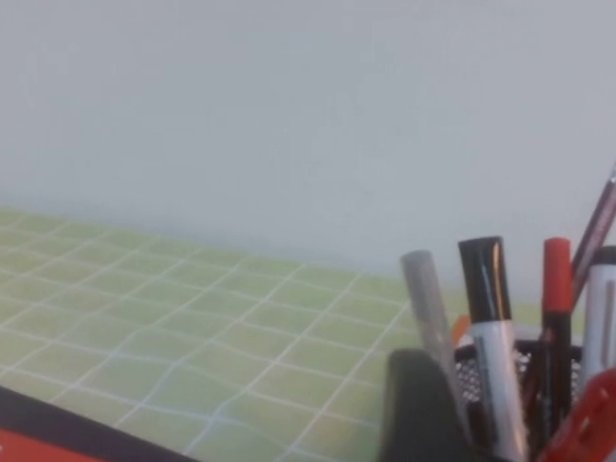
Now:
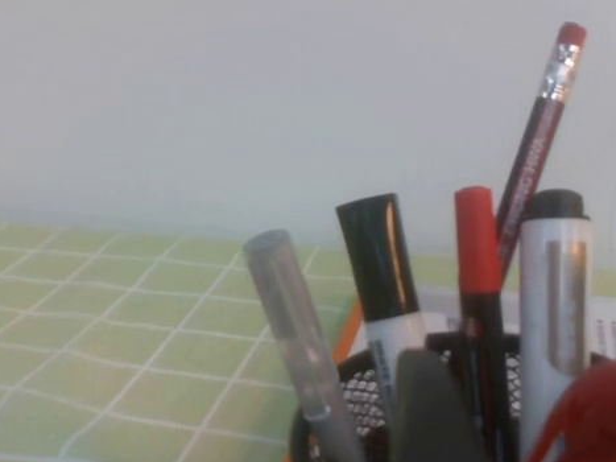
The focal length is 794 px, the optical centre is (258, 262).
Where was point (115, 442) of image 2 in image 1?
[255, 411]
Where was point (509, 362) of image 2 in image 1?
[574, 366]
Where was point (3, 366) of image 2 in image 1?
[164, 347]
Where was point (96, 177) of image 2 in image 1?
[239, 206]
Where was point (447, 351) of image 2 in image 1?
[529, 353]
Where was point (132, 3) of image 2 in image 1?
[291, 69]
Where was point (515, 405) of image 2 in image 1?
[572, 392]
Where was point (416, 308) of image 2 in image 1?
[509, 317]
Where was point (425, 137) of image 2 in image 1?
[525, 201]
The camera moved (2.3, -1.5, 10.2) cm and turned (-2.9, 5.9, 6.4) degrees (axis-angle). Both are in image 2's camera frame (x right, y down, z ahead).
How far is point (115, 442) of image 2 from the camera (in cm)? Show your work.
Match in image 1: (255, 411)
Lens distortion: small
Without the rotation = (255, 411) rotated by (2.9, -5.9, -6.4) degrees = (188, 374)
Parallax in x = 188 - 115 = 73 px
Pixels from centre = 188 - 258 = -70 px
Depth = (focal length * move right - pixels from centre * move ahead) / parallax = (794 * 2.3 - (-70) * 10.2) / 73 = (1826.2 - (-714)) / 73 = 2540.2 / 73 = 34.8 cm
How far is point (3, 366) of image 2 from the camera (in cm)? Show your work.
Match in image 1: (164, 347)
Lens distortion: small
Without the rotation = (164, 347) rotated by (2.9, -5.9, -6.4) degrees = (89, 322)
Parallax in x = 89 - 3 = 86 px
Pixels from centre = 89 - 258 = -169 px
Depth = (focal length * move right - pixels from centre * move ahead) / parallax = (794 * 2.3 - (-169) * 10.2) / 86 = (1826.2 - (-1723.8)) / 86 = 3550 / 86 = 41.3 cm
